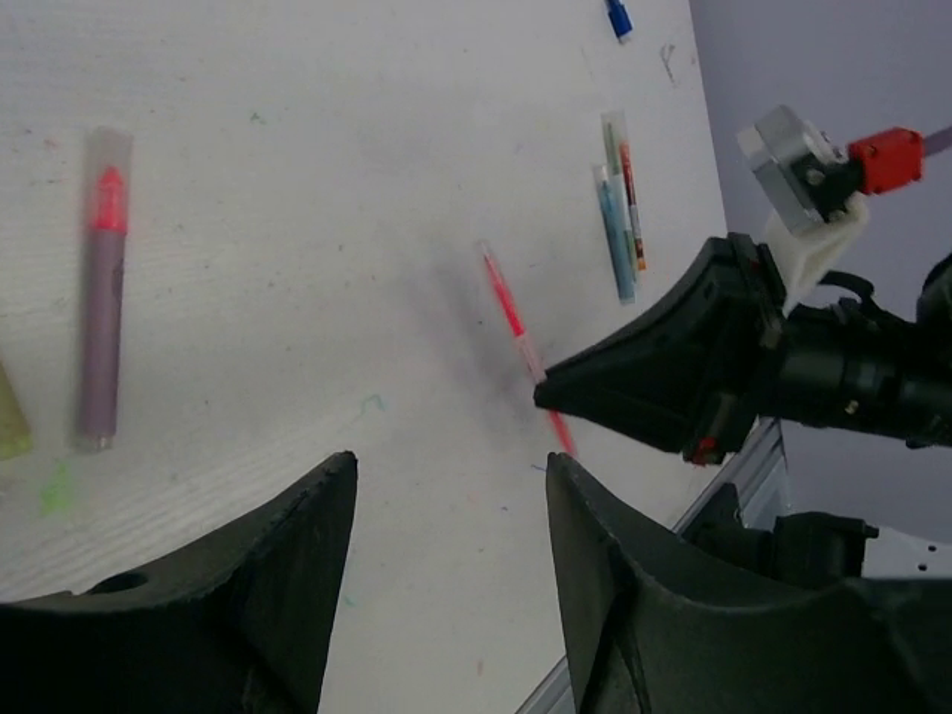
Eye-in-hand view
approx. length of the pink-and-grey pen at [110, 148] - 12.2 cm
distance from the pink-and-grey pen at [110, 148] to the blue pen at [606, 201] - 36.4 cm
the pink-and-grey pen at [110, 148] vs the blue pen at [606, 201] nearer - The pink-and-grey pen
